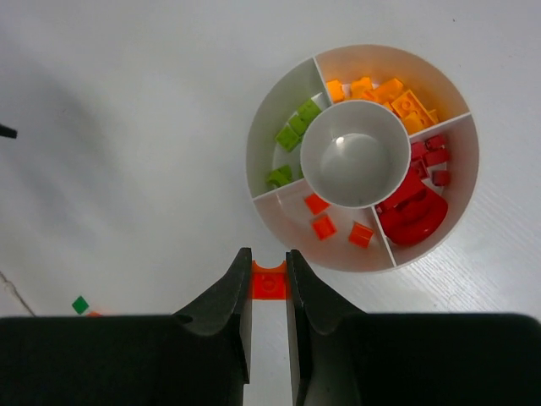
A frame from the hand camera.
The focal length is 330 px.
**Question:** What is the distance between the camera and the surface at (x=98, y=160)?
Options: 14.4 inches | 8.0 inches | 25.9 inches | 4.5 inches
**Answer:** 14.4 inches

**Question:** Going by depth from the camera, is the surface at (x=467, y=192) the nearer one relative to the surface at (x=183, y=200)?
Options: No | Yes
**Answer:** Yes

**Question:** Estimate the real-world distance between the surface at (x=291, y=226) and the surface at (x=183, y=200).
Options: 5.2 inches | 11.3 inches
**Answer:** 5.2 inches

